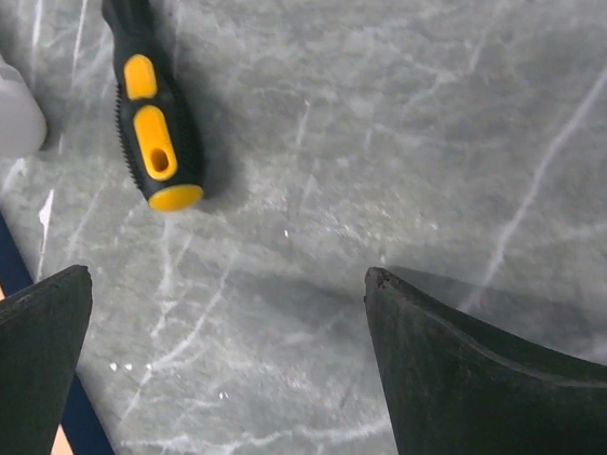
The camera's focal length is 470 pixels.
With respect to the gripper tips, the lateral displacement of the screwdriver is 0.027 metres left.
Along the camera's viewing axis, the screwdriver is 0.171 metres out.
